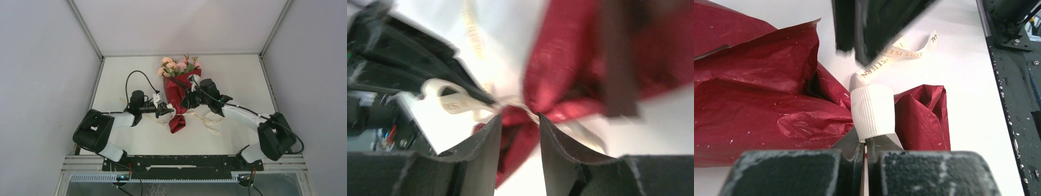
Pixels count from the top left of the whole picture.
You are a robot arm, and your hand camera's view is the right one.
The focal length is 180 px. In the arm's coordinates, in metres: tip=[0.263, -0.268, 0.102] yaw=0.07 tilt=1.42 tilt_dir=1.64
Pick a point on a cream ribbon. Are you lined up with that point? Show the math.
Cream ribbon: at (873, 112)
Going straight down, the gripper lands at: (863, 149)
Gap right in the image ≈ 0.000 m
Gap up in the image ≈ -0.022 m (as if seen from straight overhead; perspective puts the point's pixel above the landing spot)
Image right, in the arm's axes = (cos(yaw), sin(yaw)) = (cos(0.07), sin(0.07)) = (0.998, 0.070)
Image up, in the arm's axes = (-sin(yaw), cos(yaw)) = (-0.070, 0.998)
Move = gap right · image right + gap up · image up = 0.000 · (0.998, 0.070) + (-0.022) · (-0.070, 0.998) = (0.002, -0.022) m
New position = tip + move = (0.263, -0.268) + (0.002, -0.022) = (0.265, -0.290) m
Distance to move = √(0.002² + (-0.022)²) = 0.022 m
Lined up (within 0.02 m)? 0.022 ≥ 0.02, so no
